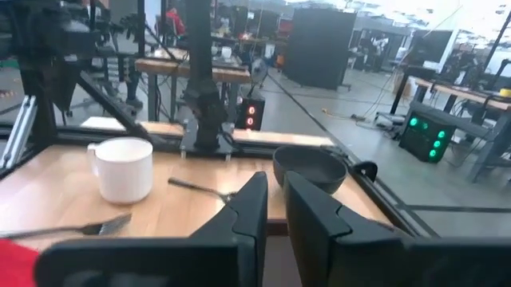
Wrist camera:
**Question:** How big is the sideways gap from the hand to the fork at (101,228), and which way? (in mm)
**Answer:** 235 millimeters to the left

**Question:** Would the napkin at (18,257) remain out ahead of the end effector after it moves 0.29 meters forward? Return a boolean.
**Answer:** False

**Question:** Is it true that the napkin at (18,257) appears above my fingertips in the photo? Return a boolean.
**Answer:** False

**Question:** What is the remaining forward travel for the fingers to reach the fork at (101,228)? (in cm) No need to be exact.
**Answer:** 21 centimeters

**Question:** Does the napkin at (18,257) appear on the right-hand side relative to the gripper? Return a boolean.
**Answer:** False

